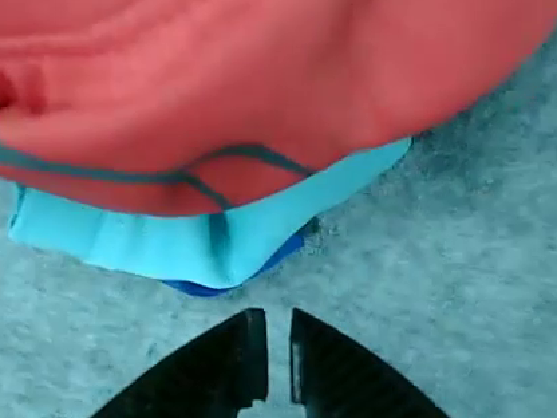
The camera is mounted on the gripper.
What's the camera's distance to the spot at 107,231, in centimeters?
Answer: Roughly 13.6 centimeters.
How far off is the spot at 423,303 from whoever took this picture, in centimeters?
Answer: Roughly 21.2 centimeters.
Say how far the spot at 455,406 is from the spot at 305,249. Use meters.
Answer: Roughly 0.085 meters.
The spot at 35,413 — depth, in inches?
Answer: Roughly 8.9 inches.
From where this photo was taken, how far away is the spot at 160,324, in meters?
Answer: Roughly 0.214 meters.
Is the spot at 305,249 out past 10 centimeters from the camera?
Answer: Yes.
